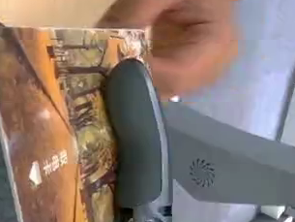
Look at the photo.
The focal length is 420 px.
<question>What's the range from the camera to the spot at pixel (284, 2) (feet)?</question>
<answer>The scene depth at the spot at pixel (284, 2) is 7.5 feet.</answer>
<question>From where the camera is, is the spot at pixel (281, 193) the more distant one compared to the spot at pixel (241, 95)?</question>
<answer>no</answer>
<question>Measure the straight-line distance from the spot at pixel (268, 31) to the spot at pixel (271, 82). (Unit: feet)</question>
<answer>The straight-line distance between the spot at pixel (268, 31) and the spot at pixel (271, 82) is 1.2 feet.</answer>
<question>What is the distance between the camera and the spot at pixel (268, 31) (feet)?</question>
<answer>From the viewpoint of this photo, the spot at pixel (268, 31) is 7.4 feet away.</answer>
